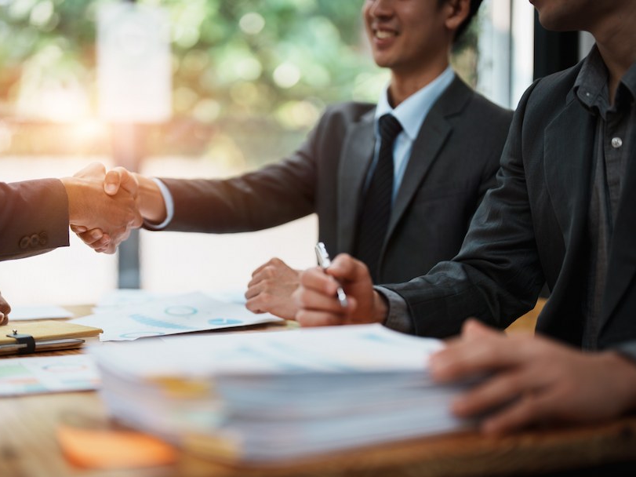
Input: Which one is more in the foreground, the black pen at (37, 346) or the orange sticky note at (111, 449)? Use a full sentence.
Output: Of the black pen at (37, 346) and the orange sticky note at (111, 449), the camera is closer to the orange sticky note.
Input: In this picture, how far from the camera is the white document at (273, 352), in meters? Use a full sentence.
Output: The white document at (273, 352) is at a depth of 0.908 m.
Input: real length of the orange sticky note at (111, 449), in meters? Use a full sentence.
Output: The estimated length of the orange sticky note at (111, 449) is 0.082 m.
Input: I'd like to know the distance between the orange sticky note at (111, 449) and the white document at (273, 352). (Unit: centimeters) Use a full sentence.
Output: The actual distance between the orange sticky note at (111, 449) and the white document at (273, 352) is close to 14.2 cm.
